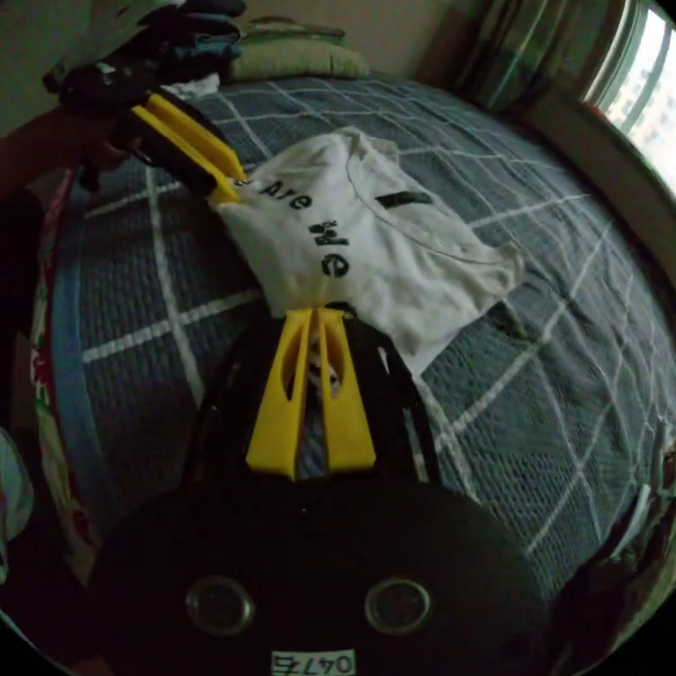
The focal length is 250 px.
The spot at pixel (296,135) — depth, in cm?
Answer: 41.7
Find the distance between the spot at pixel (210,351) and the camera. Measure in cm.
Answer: 22.8
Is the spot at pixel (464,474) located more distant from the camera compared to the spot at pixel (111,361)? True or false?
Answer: True.
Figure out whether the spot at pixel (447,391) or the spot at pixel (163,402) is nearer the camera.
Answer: spot at pixel (163,402)
